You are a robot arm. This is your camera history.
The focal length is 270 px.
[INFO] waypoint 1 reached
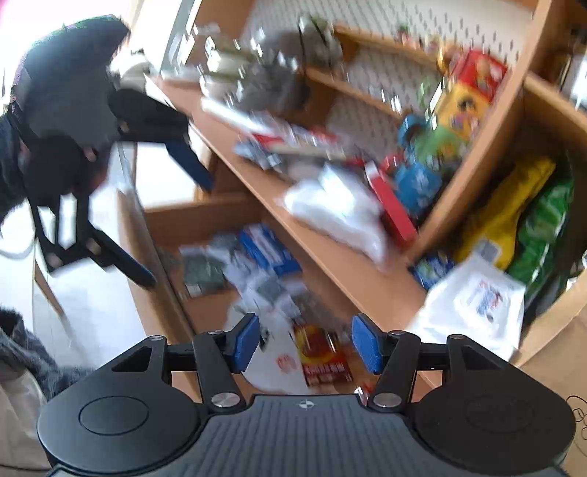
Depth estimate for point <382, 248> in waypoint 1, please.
30.4 centimetres, roughly.
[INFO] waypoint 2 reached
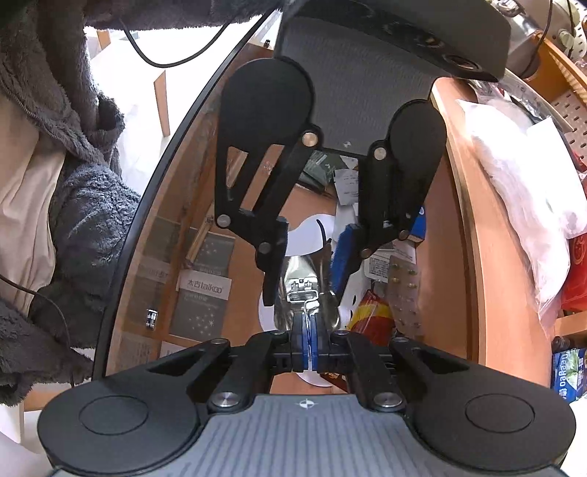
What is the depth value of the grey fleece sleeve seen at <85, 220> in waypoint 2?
About 26.5 centimetres.
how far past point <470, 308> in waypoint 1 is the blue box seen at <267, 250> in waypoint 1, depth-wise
The blue box seen at <267, 250> in waypoint 1 is farther by 28.9 centimetres.
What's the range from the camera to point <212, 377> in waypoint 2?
Maybe 7.2 centimetres.
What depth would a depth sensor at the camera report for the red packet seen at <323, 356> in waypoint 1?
It's roughly 42.0 centimetres from the lens.
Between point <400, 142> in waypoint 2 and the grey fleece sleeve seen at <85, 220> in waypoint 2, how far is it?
36.0 centimetres
